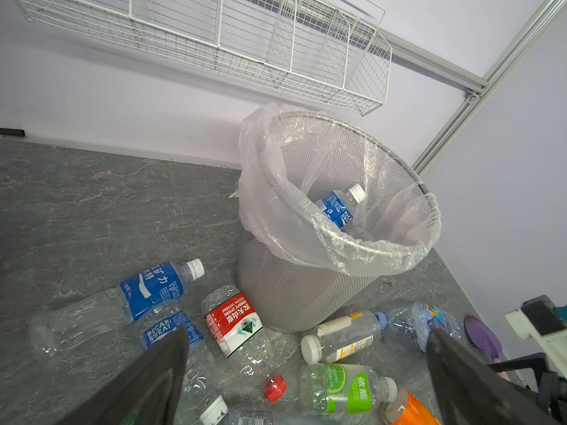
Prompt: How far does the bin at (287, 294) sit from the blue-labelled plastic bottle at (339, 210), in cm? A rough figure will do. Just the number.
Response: 17

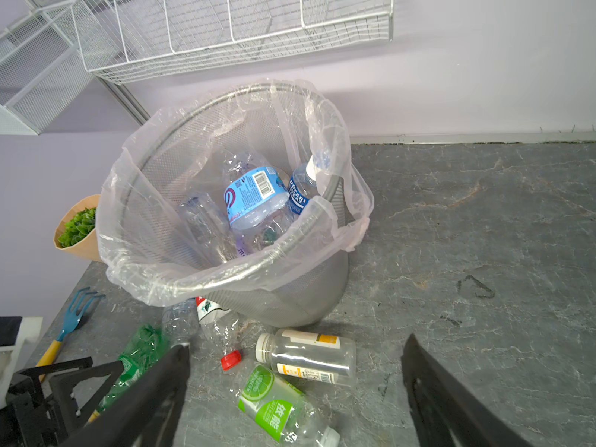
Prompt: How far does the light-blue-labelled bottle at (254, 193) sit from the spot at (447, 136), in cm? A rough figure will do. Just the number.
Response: 47

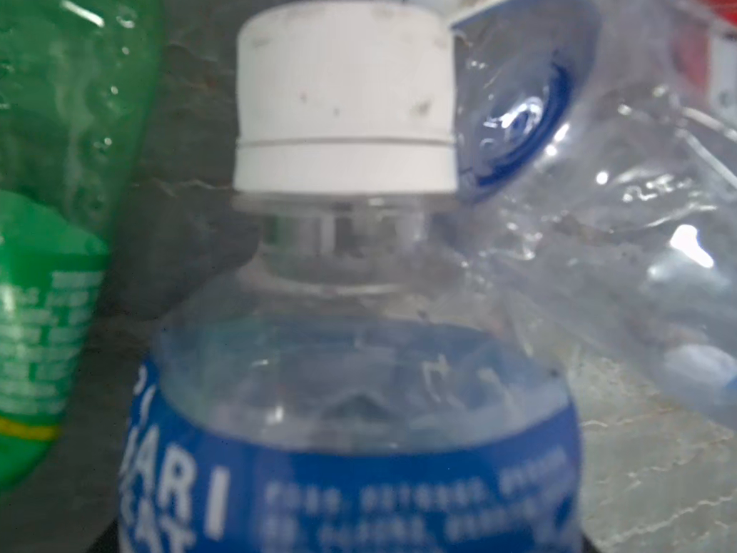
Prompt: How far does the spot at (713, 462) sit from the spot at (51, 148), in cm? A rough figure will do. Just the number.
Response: 20

